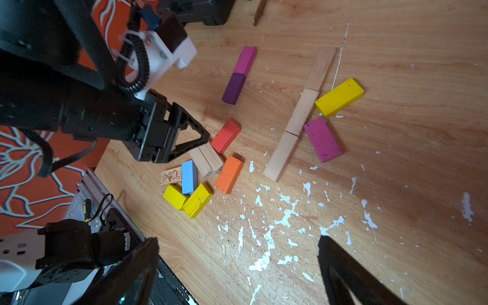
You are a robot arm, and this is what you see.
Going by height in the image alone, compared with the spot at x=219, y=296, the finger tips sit higher.
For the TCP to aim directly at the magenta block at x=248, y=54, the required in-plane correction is 16 millimeters to the right and 93 millimeters up.
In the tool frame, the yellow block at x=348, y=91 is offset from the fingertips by 163 millimeters to the right, 45 millimeters up and 205 millimeters forward.
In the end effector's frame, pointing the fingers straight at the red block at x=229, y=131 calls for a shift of 20 millimeters to the left and 31 millimeters down.
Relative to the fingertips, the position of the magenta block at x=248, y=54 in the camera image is higher.
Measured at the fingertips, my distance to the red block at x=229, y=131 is 247 millimeters.
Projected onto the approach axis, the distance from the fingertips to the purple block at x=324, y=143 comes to 167 millimeters.
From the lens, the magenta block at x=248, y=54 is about 364 millimeters away.
